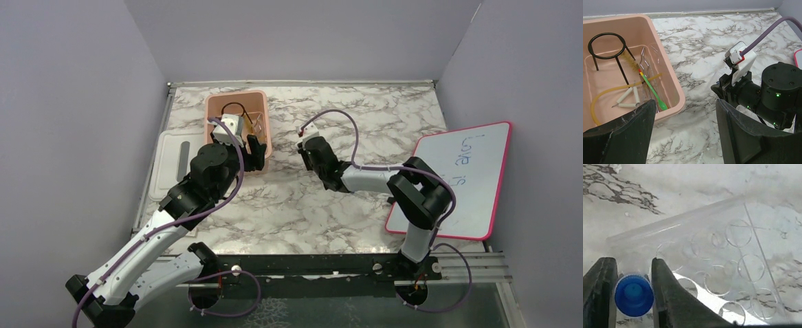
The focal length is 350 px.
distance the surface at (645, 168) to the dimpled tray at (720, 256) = 7 cm
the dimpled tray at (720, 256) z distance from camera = 21 cm
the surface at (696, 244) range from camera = 21 cm
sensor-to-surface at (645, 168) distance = 21 cm
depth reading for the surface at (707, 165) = 22 cm
